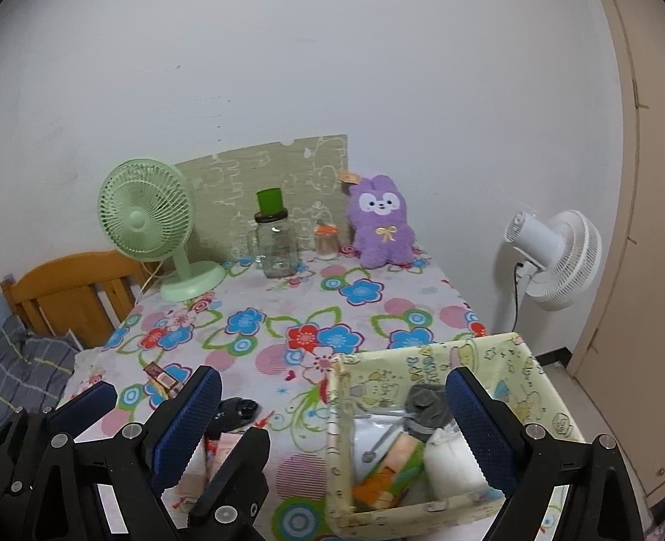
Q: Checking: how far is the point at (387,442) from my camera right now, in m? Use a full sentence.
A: The point at (387,442) has a depth from the camera of 0.253 meters.
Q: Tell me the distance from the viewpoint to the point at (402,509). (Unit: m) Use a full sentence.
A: The point at (402,509) lies at roughly 0.127 meters from the camera.
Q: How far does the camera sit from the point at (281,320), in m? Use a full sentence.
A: The depth of the point at (281,320) is 0.484 meters.
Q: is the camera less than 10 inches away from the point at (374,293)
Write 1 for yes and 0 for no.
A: 0
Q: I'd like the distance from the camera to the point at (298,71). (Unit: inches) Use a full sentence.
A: The point at (298,71) appears at a camera distance of 22.0 inches.
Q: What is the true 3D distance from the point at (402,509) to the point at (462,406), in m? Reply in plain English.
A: Straight-line distance, the point at (402,509) to the point at (462,406): 0.097 meters.
